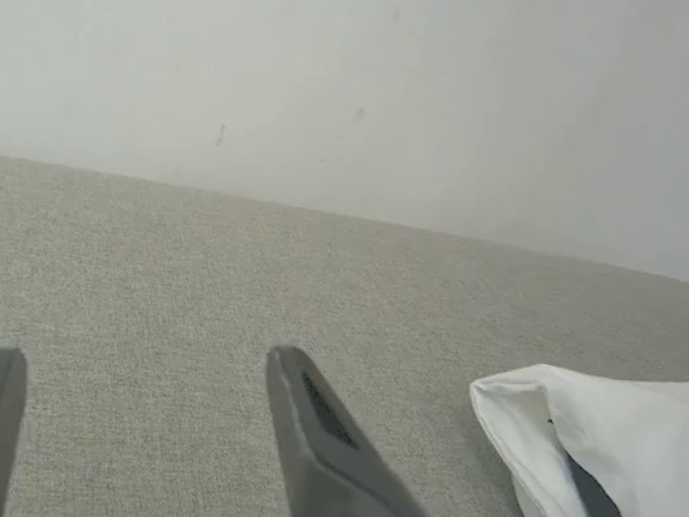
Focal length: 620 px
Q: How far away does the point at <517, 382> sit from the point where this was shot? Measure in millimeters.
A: roughly 293mm
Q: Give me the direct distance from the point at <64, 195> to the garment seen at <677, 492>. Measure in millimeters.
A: roughly 338mm
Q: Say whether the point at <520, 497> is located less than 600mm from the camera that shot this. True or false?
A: true
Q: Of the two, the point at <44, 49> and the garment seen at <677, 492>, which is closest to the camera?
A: the garment seen at <677, 492>
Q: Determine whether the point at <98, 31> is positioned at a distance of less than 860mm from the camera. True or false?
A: true
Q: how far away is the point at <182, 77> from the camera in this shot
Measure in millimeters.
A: roughly 533mm
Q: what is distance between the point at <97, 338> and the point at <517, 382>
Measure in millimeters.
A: roughly 183mm
